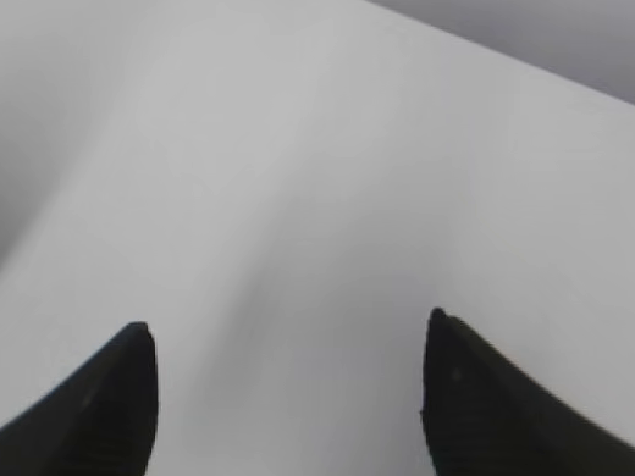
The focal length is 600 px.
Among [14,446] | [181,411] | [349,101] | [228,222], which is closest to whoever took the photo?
[14,446]

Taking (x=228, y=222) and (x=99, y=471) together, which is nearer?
(x=99, y=471)

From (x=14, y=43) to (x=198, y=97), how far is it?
8.7 cm

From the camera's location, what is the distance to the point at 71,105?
265mm

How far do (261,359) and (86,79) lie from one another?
0.499 ft

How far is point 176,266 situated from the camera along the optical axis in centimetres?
24.2

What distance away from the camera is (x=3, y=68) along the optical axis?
266 millimetres

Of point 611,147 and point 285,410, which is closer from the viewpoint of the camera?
point 285,410

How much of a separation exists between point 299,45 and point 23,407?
20.7cm

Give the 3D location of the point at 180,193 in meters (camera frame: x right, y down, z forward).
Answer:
(-0.059, -0.019, 0.257)

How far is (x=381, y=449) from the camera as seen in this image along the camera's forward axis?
225 mm

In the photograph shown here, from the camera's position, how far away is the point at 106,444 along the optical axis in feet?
0.29

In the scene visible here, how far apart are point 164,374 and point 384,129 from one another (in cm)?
15.2

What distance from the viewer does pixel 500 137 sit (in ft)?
0.99

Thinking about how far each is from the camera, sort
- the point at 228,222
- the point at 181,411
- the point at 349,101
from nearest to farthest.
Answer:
the point at 181,411 < the point at 228,222 < the point at 349,101

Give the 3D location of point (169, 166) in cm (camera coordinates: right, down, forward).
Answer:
(-6.5, -3.1, 26.1)

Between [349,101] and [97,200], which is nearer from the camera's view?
[97,200]

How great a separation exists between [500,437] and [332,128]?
21.4 centimetres

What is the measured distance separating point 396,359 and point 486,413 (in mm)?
149

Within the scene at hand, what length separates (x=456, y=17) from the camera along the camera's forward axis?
336mm

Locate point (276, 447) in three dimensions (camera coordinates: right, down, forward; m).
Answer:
(-0.015, 0.076, 0.219)

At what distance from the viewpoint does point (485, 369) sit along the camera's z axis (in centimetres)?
9.7

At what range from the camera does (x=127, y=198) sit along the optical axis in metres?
0.25
